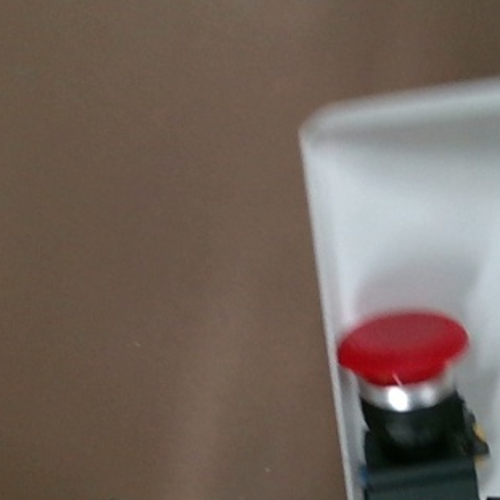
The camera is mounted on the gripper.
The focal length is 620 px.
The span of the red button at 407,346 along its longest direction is 3.8 centimetres.
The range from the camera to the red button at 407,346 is 17.9 centimetres.
